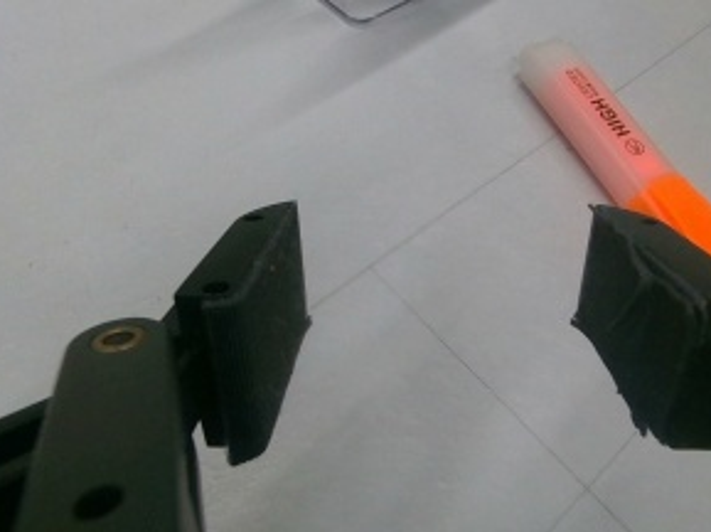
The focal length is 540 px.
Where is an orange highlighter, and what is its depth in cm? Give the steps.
Pixel: (648, 190)
Opposite edges: (605, 187), (653, 145)
Span in pixels = √((653 − 605)² + (187 − 145)²) = 64 px
Real span ≈ 2.3 cm
Distance = focal length × real span / span in pixels = 540 × 2.3 / 64 = 19.4 cm
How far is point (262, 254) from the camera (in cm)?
8.7
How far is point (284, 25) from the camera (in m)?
0.231
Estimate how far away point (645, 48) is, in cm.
24.1
